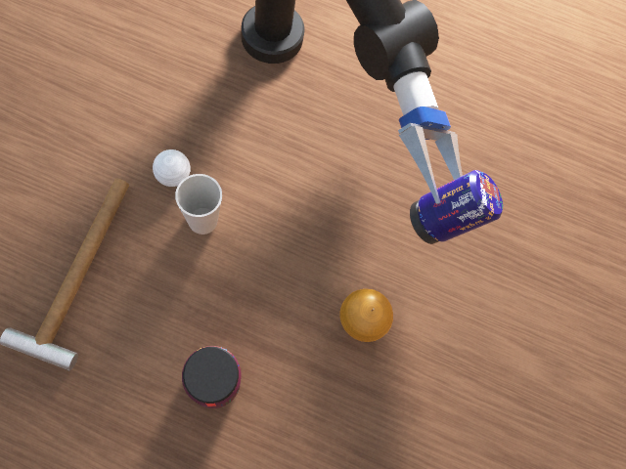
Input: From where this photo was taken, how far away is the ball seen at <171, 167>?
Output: 90.2 cm.
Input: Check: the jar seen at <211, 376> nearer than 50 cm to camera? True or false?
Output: False.
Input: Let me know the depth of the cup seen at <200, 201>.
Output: 92.3 cm.
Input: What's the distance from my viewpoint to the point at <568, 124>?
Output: 108.9 cm.
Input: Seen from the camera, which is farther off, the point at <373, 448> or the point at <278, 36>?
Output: The point at <278, 36>.
